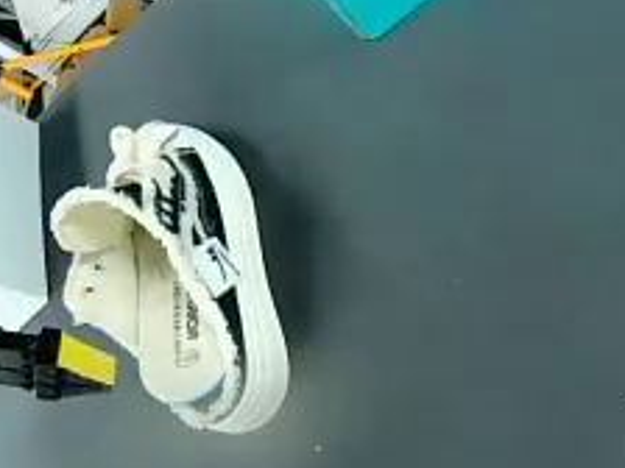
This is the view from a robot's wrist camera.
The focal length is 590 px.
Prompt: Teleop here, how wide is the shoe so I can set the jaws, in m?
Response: 0.135 m

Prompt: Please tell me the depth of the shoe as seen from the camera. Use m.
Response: 0.374 m

